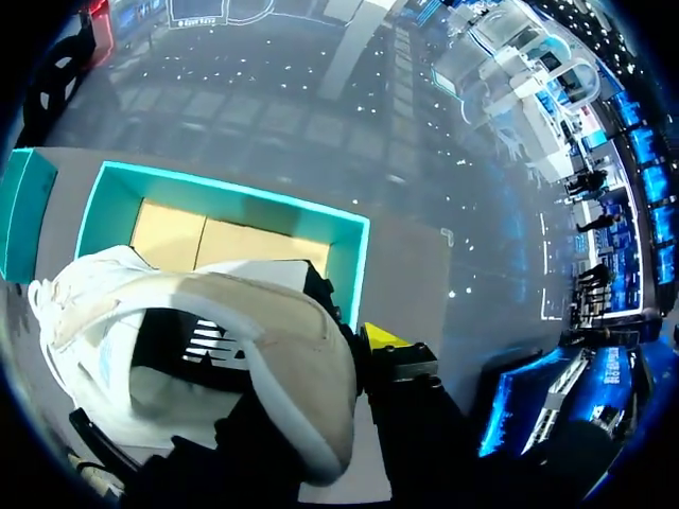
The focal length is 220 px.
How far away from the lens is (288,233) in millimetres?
343

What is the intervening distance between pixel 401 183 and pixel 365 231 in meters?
0.259

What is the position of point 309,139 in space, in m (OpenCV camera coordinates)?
(-0.069, -0.206, 0.403)

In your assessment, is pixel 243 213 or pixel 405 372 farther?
pixel 243 213

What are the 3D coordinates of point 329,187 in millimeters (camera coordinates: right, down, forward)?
(-28, -105, 402)

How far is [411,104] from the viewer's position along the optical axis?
1.738 feet

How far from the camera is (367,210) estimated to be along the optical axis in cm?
42.1

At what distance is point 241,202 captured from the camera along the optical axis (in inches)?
9.38

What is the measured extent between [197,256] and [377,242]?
31.4 centimetres

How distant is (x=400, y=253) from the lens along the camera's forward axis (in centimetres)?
43.1

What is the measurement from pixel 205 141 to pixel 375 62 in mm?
550

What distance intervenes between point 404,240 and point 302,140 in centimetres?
28.1

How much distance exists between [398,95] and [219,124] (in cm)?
47.0

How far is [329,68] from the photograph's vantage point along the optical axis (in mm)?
458

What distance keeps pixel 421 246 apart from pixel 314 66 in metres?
0.523

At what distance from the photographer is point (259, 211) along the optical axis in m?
0.262

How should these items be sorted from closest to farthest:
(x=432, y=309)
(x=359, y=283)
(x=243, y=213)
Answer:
(x=359, y=283) < (x=243, y=213) < (x=432, y=309)

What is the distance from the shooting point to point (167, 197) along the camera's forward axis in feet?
0.813

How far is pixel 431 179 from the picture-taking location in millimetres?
496

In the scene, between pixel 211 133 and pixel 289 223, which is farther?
pixel 211 133

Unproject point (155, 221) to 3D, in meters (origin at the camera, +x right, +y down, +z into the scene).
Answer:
(-0.316, -0.039, 0.277)

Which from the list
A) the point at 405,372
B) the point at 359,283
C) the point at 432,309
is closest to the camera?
the point at 405,372

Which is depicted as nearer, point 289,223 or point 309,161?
point 289,223
